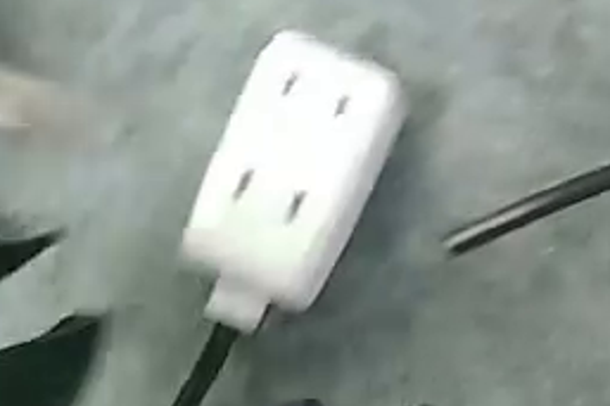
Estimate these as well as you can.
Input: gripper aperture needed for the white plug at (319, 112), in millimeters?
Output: 35 mm
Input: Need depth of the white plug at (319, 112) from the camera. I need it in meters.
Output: 0.242 m
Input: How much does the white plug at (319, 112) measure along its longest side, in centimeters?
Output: 6.6 cm
